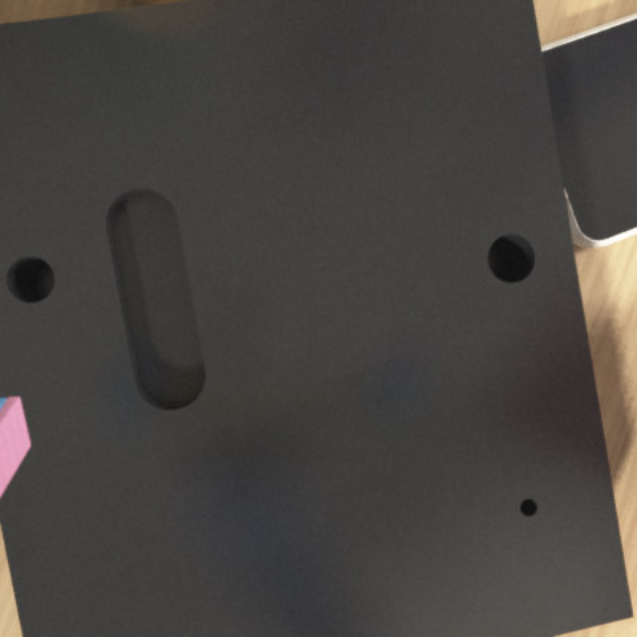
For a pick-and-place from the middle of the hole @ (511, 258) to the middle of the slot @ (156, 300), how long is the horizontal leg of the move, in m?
0.105 m
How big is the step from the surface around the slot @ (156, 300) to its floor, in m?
0.008 m
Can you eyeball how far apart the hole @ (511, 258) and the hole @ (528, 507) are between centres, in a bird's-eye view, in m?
0.075 m
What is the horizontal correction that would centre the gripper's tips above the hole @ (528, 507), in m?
0.079 m
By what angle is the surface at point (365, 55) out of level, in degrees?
0 degrees
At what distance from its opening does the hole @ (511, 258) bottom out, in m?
0.017 m
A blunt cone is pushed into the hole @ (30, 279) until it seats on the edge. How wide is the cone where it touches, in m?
0.013 m
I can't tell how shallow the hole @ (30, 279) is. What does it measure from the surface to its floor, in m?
0.020 m
